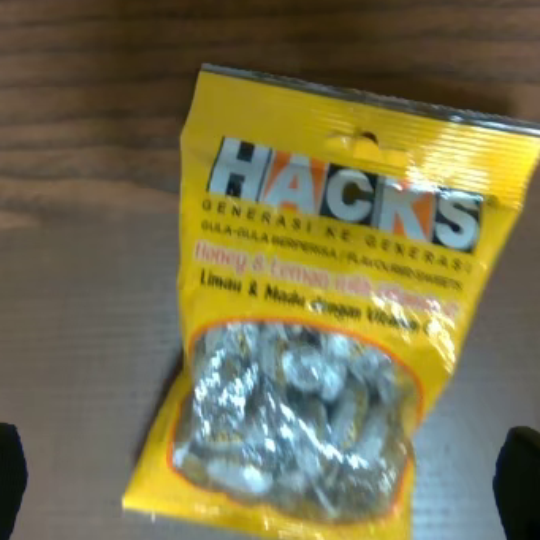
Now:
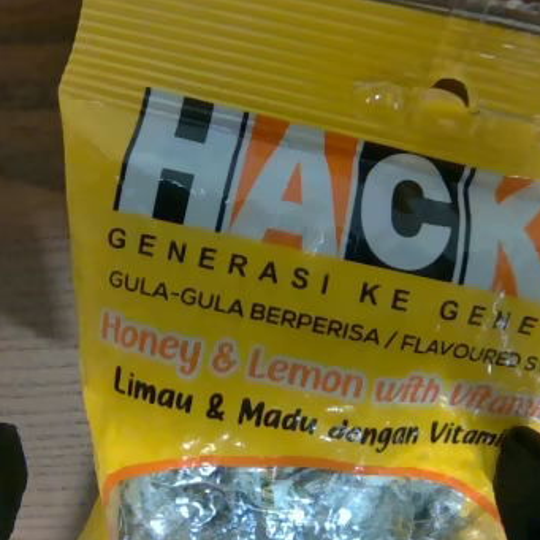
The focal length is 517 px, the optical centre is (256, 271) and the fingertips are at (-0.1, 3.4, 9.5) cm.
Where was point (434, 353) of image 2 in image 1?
[364, 264]
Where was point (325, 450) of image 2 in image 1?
[309, 315]
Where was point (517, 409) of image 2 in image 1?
[414, 302]
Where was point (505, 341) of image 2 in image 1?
[402, 259]
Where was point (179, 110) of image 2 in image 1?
[238, 147]
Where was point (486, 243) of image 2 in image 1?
[390, 210]
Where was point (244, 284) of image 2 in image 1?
[269, 226]
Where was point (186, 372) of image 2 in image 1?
[238, 271]
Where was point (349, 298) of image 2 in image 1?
[320, 234]
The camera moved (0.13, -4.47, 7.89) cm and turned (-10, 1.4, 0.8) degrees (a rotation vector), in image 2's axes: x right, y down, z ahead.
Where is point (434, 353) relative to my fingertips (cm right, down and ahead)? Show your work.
Match in image 1: (364, 264)
Lens distortion: small
With the camera's turn undone = (364, 264) rotated by (10, -1.4, -0.8) degrees = (352, 171)
Parallax in y = 171 - 353 = -182 px
Pixels from centre = 171 - 271 = -100 px
Depth = (focal length × move down - pixels from centre × move ahead) / parallax = (517 × (-4.47) - (-100) × 7.89) / (-182) = (-2310.99 - (-789)) / (-182) = -1521.99 / (-182) = 8.4 cm
Right of the camera = (x - centre x) × depth / focal length = (434 - 256) × 8.4 / 517 = 2.9 cm
Down from the camera = (y - centre y) × depth / focal length = (353 - 271) × 8.4 / 517 = 1.3 cm
From the fingertips = (right, down, depth) - fingertips = (2.9, 1.3, 8.4) - (-0.1, 3.4, 9.5) = (3.0, -2.1, -1.1) cm
Between the fingers? no
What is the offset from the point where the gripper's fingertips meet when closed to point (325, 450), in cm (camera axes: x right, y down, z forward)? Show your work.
Match in image 1: (309, 315)
Lens distortion: small
With the camera's turn undone = (309, 315) rotated by (10, -1.4, -0.8) degrees = (296, 224)
Parallax in y = 224 - 450 = -226 px
Pixels from centre = 224 - 271 = -47 px
Depth = (focal length × move down - pixels from centre × move ahead) / parallax = (517 × (-4.47) - (-47) × 7.89) / (-226) = (-2310.99 - (-370.83)) / (-226) = -1940.16 / (-226) = 8.6 cm
Right of the camera = (x - centre x) × depth / focal length = (325 - 256) × 8.6 / 517 = 1.1 cm
Down from the camera = (y - centre y) × depth / focal length = (450 - 271) × 8.6 / 517 = 3.0 cm
From the fingertips = (right, down, depth) - fingertips = (1.1, 3.0, 8.6) - (-0.1, 3.4, 9.5) = (1.2, -0.4, -0.9) cm
Between the fingers? yes
